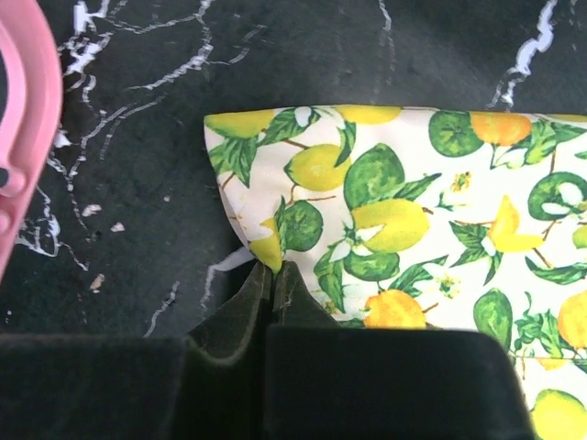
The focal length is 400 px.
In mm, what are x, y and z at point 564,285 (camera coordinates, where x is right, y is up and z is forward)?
(102, -25, 147)

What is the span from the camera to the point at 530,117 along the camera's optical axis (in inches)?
5.42

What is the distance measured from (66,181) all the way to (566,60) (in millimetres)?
187

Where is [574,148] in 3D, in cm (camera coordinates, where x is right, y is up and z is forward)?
(9.8, 2.5, 13.6)

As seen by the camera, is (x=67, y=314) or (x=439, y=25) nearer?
(x=439, y=25)

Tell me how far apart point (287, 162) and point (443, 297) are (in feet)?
0.250

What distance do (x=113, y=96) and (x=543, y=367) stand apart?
19.1 cm

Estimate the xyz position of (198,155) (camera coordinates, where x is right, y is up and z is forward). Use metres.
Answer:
(-0.035, 0.024, 0.146)

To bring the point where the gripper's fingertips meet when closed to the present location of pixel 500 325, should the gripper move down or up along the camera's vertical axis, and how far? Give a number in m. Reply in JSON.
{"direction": "down", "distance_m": 0.021}

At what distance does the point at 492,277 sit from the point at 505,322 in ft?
0.062

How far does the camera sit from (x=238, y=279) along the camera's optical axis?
0.155m

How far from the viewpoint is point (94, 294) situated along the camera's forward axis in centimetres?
15.7

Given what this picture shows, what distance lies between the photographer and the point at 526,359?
0.495ft

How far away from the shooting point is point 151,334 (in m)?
0.160

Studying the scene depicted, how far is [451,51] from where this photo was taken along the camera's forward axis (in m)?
0.139

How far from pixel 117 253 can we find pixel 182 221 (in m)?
0.029

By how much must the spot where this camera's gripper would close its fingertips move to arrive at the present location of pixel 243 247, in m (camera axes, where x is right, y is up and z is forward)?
(-0.013, 0.009, 0.004)

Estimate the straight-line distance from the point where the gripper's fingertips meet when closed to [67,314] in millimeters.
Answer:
87

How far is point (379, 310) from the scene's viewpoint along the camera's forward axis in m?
0.147

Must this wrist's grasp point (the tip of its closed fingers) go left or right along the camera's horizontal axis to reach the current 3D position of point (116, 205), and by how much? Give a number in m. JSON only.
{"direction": "left", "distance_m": 0.060}

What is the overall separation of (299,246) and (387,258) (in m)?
0.032

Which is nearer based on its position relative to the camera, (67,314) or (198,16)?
(198,16)

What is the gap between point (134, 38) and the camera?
0.139 meters

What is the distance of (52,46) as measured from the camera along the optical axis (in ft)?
0.449
